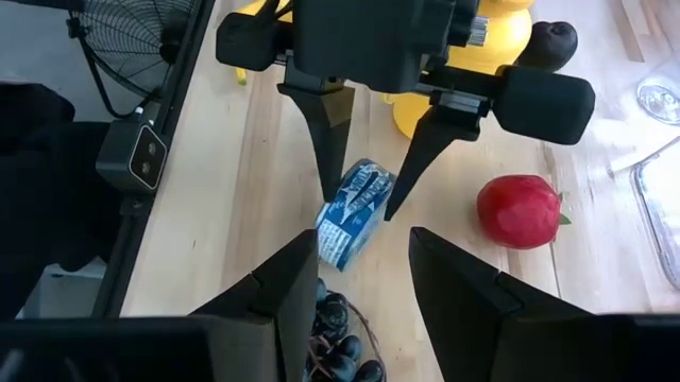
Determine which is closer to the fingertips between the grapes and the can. the can
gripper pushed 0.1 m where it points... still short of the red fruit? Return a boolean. true
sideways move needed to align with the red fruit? right 0.130 m
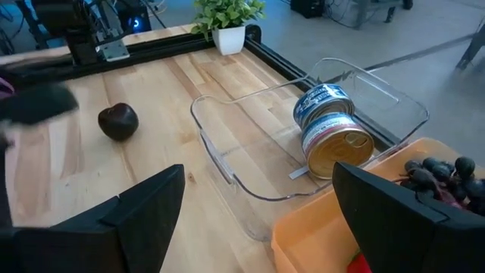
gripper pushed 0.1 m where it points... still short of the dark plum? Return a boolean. true
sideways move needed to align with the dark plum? left 0.195 m
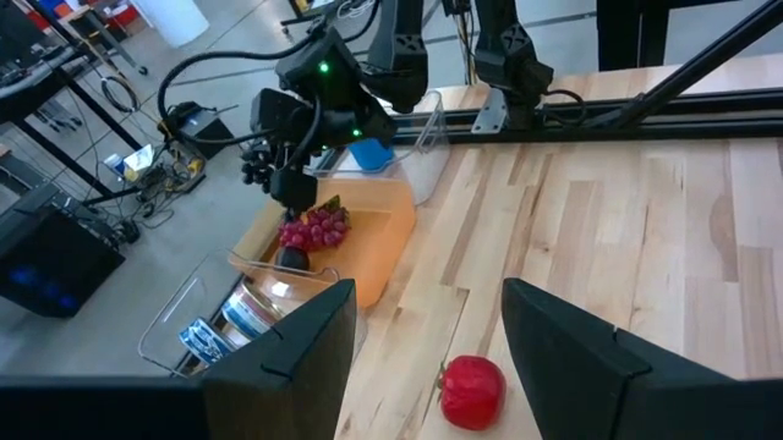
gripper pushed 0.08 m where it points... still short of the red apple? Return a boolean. true
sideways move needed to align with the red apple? right 0.061 m
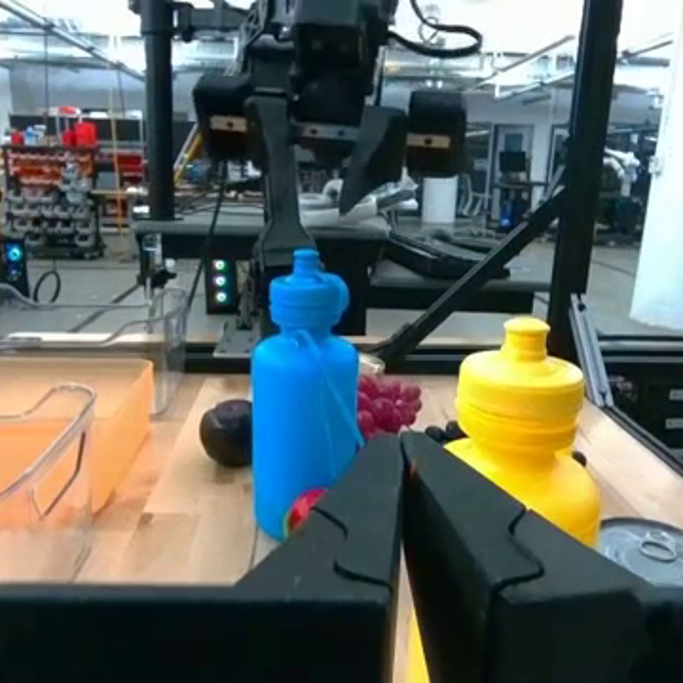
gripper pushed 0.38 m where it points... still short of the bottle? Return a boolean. false
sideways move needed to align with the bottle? left 0.036 m
